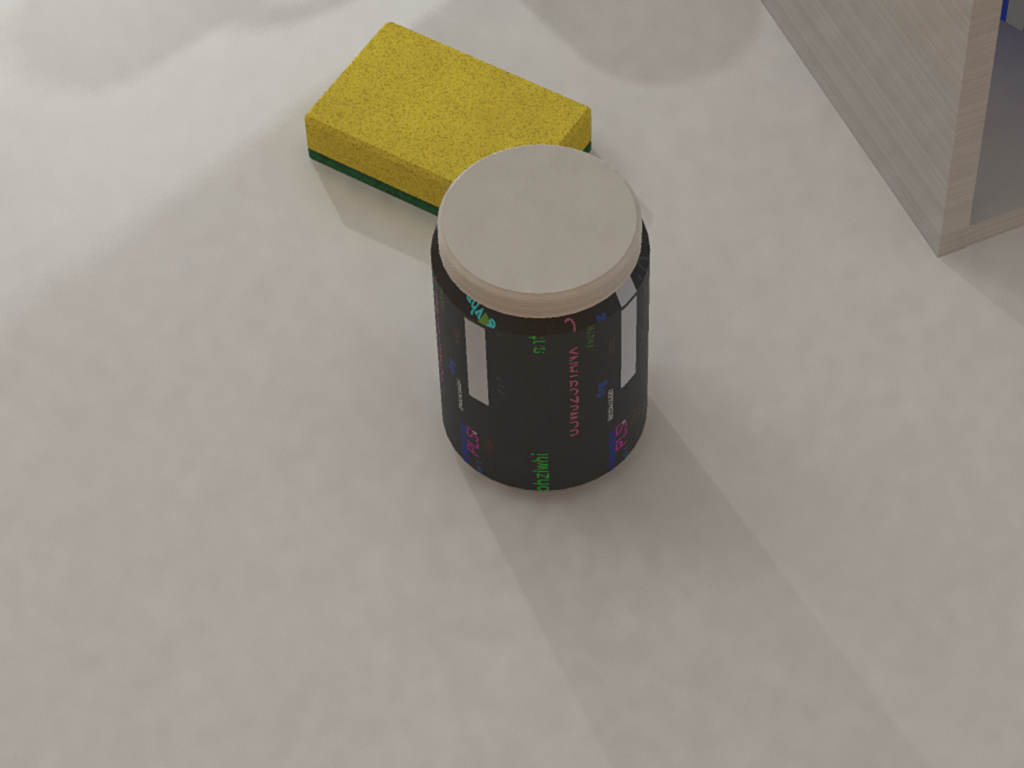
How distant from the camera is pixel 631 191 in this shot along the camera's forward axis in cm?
121.2

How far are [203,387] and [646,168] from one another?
0.233 m

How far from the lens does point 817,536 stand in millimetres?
1267

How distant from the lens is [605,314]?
119.7 cm

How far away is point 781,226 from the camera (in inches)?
53.96

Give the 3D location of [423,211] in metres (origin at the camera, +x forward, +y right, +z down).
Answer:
(1.381, -0.041, -0.079)

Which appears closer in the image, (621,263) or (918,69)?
(621,263)

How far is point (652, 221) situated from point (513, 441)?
0.554ft

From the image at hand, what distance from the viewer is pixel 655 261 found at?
136.0 cm

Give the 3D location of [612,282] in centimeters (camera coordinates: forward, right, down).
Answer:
(119.0, 4.0, -4.0)

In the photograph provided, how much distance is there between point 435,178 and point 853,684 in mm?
307

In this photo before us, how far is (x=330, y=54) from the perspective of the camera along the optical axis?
1.442 metres

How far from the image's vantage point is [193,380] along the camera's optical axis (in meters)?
1.325

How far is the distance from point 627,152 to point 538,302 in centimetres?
23.5

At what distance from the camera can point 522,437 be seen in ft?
4.095

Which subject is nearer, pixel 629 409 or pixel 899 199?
pixel 629 409

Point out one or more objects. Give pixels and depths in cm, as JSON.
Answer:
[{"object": "jar", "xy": [542, 316], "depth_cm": 118.9}]

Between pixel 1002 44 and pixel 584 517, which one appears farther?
pixel 1002 44
